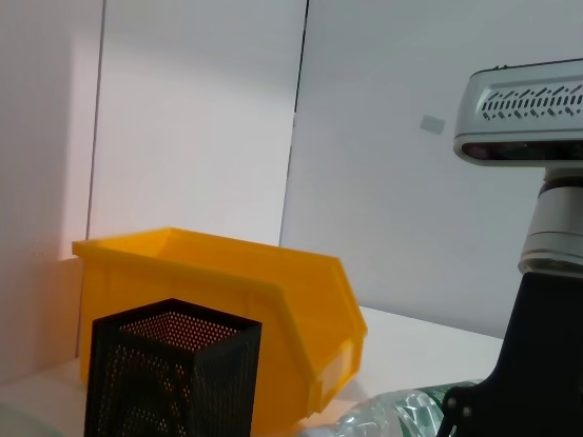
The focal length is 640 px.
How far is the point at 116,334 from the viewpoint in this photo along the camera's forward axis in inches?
14.06

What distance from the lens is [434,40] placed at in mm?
862

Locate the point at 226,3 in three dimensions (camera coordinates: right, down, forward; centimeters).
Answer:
(-7.5, -24.7, 73.5)

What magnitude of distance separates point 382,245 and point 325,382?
17.67 inches

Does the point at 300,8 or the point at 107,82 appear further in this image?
the point at 300,8

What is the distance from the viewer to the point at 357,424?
0.424 m

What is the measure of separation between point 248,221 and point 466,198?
0.966 feet

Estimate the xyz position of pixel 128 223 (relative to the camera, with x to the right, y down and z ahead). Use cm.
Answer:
(-16.3, 0.5, 64.0)

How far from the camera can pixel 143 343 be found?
0.349 meters

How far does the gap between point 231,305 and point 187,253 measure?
0.554 ft

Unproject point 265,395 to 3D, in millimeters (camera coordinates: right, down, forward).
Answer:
(-19, 130, 473)

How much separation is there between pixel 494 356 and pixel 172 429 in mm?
506

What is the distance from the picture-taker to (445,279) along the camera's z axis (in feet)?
2.894

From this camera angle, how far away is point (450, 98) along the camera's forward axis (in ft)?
2.824

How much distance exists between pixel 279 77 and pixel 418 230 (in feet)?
0.935

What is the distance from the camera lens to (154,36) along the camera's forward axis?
0.631 m

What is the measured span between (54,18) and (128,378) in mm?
315

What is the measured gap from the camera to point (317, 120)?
36.70 inches

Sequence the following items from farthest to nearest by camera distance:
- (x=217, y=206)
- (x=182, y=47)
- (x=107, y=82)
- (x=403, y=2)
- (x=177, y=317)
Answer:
(x=403, y=2) > (x=217, y=206) > (x=182, y=47) > (x=107, y=82) > (x=177, y=317)

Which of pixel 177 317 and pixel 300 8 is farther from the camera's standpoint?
pixel 300 8

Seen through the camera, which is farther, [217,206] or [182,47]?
[217,206]

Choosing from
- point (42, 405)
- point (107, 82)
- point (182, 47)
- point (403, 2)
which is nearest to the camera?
point (42, 405)

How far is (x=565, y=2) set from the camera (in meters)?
0.801
